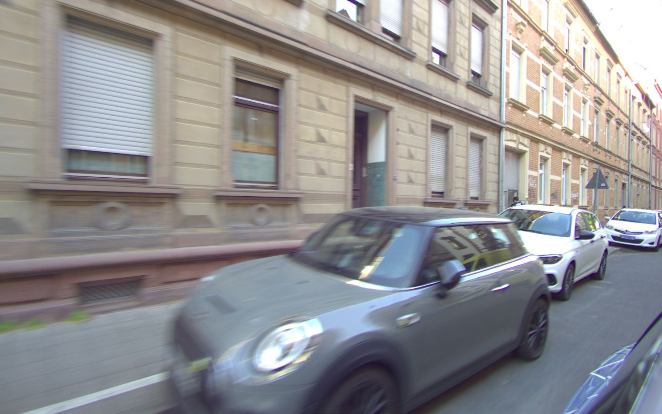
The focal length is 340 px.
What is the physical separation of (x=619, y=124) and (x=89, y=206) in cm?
3083

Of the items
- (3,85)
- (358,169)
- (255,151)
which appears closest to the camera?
(3,85)

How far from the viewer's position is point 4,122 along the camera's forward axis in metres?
3.67

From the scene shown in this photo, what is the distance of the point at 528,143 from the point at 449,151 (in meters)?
5.53

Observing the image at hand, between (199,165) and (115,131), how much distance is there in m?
1.12

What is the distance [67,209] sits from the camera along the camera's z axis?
4.04 metres

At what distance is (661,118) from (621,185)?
886 inches

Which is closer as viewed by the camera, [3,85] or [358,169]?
[3,85]

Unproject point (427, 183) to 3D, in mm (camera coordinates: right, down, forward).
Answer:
(2615, -481, 8847)

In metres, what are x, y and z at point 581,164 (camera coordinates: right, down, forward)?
(13.36, -1.94, 17.94)

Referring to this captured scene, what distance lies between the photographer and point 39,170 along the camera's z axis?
3867 millimetres

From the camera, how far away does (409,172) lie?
8.33 meters

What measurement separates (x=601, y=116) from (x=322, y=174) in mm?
22458

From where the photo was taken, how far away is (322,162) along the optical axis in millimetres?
6577

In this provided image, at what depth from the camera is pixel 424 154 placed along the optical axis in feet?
28.7

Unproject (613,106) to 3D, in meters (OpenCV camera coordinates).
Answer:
(18.17, -5.87, 21.68)

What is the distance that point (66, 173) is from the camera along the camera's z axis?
13.8ft

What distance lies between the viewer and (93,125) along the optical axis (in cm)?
434

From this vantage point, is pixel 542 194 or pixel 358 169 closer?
pixel 358 169

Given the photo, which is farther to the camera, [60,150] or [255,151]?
[255,151]

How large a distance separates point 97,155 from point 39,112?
0.77 metres

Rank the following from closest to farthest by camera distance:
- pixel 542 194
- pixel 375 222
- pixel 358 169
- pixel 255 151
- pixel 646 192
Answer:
pixel 375 222, pixel 255 151, pixel 358 169, pixel 542 194, pixel 646 192

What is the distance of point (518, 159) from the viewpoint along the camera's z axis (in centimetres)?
1366
